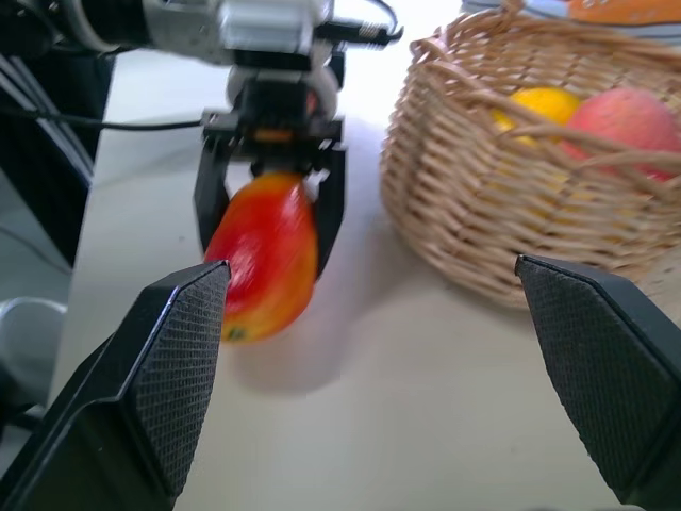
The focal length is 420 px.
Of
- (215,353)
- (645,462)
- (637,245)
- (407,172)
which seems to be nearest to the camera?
(645,462)

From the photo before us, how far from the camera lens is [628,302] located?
0.227ft

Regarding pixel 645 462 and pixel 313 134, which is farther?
pixel 313 134

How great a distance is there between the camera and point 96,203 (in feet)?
0.983

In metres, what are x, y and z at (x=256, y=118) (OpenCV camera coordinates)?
(-0.040, -0.071, 0.218)

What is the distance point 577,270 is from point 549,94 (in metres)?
0.266

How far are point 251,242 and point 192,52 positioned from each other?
15.9 cm

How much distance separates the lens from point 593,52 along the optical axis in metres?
0.287

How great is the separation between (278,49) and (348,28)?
48mm

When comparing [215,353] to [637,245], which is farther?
[637,245]

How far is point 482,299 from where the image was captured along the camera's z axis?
0.247m

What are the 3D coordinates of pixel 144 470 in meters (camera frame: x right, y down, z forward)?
(-0.028, 0.032, 0.062)

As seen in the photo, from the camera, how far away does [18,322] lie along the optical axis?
0.334m

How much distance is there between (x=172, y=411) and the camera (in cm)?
6.7

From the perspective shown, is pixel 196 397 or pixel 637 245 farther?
pixel 637 245

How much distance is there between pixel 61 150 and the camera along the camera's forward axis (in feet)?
2.533

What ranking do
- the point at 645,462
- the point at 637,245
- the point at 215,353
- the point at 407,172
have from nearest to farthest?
the point at 645,462
the point at 215,353
the point at 637,245
the point at 407,172

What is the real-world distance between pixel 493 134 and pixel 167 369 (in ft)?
0.542

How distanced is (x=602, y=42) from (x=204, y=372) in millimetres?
328

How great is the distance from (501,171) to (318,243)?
0.309 ft

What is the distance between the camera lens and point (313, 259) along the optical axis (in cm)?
21.1

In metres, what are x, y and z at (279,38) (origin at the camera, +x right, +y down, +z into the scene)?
(-0.026, -0.102, 0.197)

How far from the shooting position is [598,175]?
16.8 centimetres
